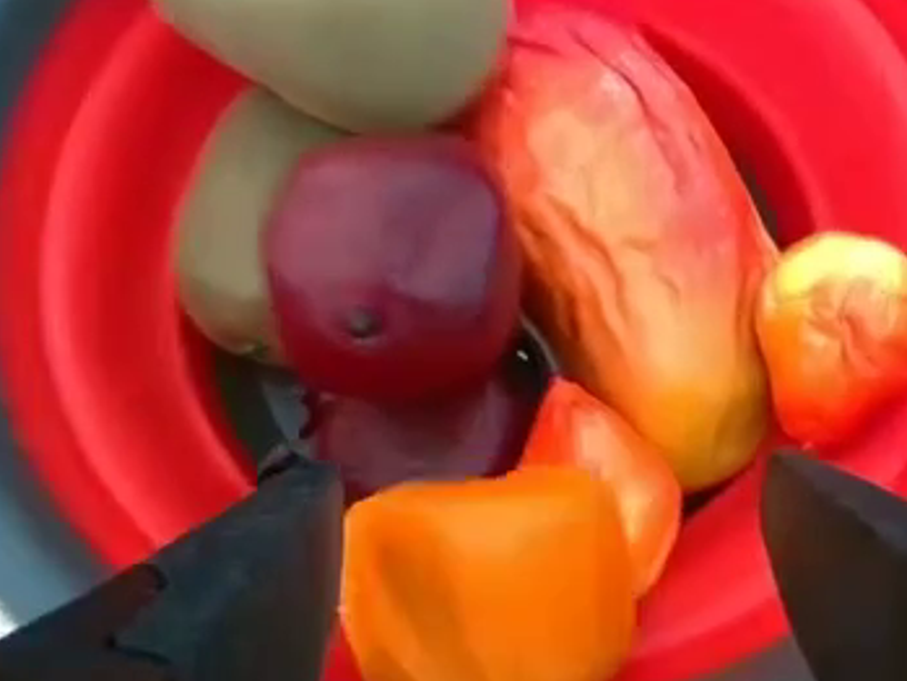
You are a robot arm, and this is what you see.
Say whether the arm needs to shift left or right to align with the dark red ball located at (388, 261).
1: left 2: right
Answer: 1
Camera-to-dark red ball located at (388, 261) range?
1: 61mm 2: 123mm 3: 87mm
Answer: 2
